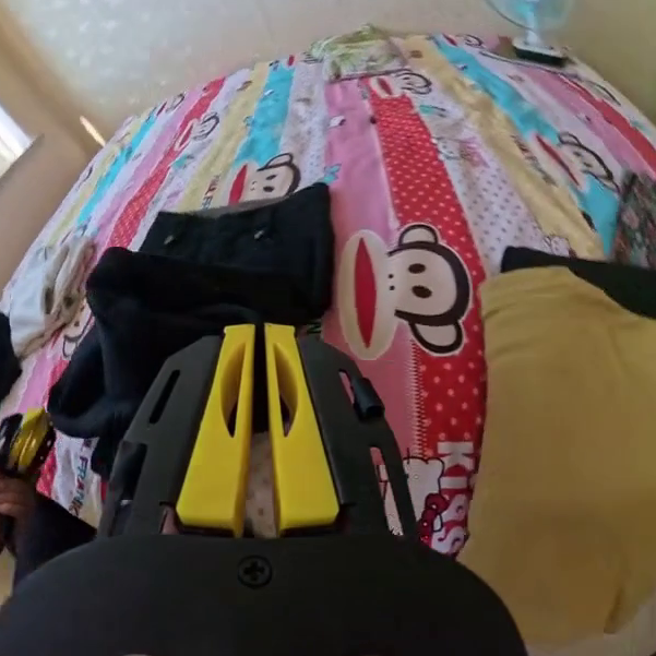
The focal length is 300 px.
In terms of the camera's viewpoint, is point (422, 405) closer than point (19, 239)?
Yes

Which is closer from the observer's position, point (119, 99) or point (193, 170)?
point (193, 170)

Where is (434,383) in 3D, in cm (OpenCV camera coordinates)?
(11.6, 5.8, 32.0)

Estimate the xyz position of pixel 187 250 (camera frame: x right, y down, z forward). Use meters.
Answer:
(-0.244, -0.141, 0.488)

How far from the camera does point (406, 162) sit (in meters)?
0.507

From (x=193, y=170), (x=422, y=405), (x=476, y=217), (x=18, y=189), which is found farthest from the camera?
(x=18, y=189)

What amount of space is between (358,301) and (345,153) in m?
0.355

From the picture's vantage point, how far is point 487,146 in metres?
0.493

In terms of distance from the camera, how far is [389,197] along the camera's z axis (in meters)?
0.472

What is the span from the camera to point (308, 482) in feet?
0.213

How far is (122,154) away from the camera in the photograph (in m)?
0.932

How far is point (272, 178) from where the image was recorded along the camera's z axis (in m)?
0.571

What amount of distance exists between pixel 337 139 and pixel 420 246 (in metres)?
0.357

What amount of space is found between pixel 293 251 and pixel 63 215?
1043mm

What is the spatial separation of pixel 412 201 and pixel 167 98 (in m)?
1.492

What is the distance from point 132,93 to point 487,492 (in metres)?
1.942

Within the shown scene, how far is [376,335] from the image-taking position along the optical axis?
1.194ft

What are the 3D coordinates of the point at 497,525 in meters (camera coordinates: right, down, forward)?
(0.129, 0.135, 0.177)

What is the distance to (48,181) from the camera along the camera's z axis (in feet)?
3.478

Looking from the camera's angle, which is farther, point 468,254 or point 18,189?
point 18,189

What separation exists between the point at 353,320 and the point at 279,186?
0.339 metres

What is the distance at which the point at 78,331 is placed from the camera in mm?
483

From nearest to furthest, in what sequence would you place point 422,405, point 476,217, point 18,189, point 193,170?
1. point 422,405
2. point 476,217
3. point 193,170
4. point 18,189
